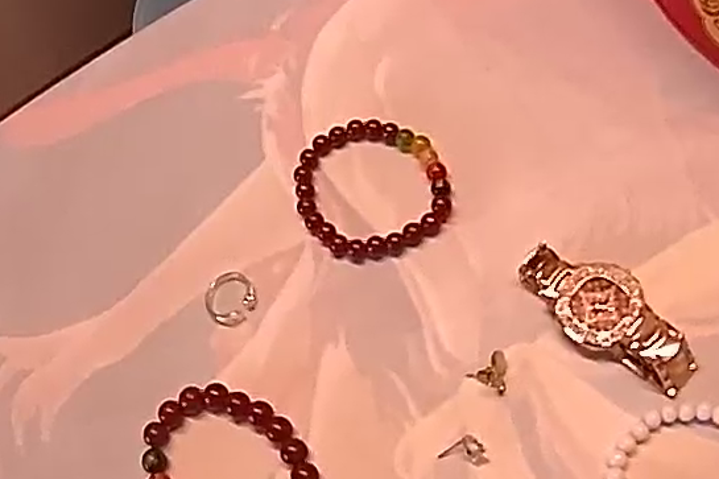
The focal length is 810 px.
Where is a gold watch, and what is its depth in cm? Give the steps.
Pixel: (598, 298)
Edge pixels: (589, 352), (633, 274)
Size in pixels = √((633 − 589)² + (352 − 274)²) = 90 px
Real size ≈ 3.1 cm
Distance from the camera = focal length × real size / size in pixels = 810 × 3.1 / 90 = 27.9 cm
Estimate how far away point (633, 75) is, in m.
0.307
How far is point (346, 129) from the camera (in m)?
0.329
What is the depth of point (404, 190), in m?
0.316
